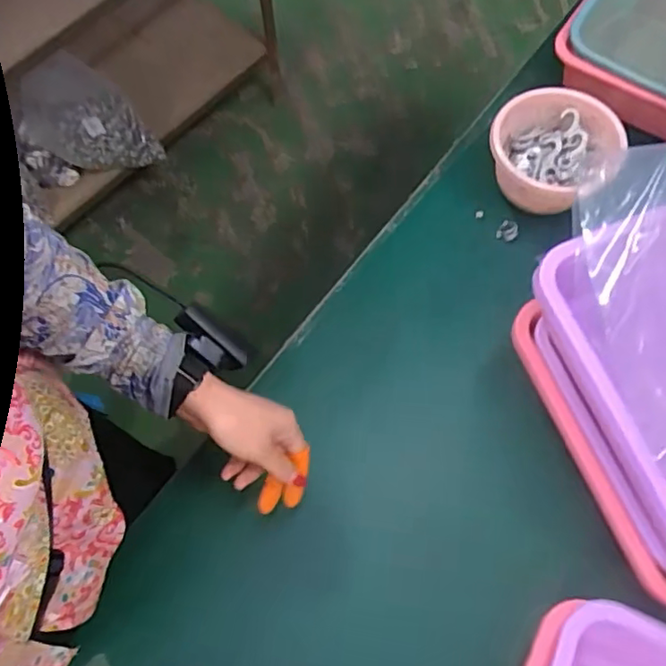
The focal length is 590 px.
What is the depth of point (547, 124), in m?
0.67
